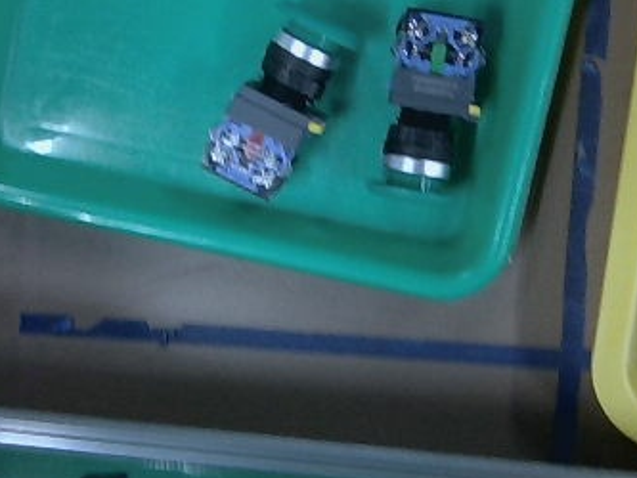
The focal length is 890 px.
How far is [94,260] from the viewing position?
420 millimetres

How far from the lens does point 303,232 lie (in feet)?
1.267

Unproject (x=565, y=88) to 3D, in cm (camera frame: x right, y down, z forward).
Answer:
(11.0, -6.7, 39.3)

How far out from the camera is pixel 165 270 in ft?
1.364

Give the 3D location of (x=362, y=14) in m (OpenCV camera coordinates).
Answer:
(0.020, -0.102, 0.397)

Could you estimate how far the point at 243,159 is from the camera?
36.7 centimetres

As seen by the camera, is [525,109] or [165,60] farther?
[165,60]

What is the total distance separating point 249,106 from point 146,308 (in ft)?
0.375

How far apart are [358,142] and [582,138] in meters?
0.100

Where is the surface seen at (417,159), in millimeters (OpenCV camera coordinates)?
(41, -33, 366)

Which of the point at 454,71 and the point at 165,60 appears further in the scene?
the point at 165,60

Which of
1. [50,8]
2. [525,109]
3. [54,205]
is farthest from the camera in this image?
[50,8]

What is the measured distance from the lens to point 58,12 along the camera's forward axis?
1.350 feet

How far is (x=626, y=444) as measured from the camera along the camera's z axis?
0.409 meters

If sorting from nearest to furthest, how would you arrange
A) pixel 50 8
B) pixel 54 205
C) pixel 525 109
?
pixel 525 109 → pixel 54 205 → pixel 50 8

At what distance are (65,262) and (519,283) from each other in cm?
21.0

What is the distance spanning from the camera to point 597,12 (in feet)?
1.272

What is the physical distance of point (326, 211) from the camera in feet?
1.329

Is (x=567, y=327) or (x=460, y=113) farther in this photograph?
(x=567, y=327)

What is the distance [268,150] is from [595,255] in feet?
0.508

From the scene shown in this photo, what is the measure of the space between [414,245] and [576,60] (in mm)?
111

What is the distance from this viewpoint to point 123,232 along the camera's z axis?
15.09 inches
